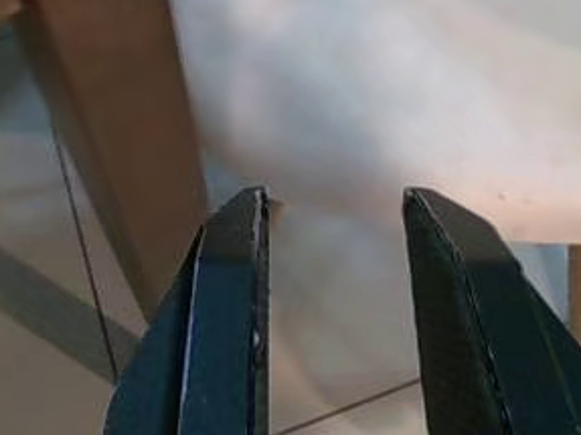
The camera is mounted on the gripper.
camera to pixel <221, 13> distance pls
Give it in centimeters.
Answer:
It's 50.7 centimetres away.
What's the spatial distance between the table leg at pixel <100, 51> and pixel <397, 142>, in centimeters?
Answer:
Around 27.1 centimetres.
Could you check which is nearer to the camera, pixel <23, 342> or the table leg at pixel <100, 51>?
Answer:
Going with the table leg at pixel <100, 51>.
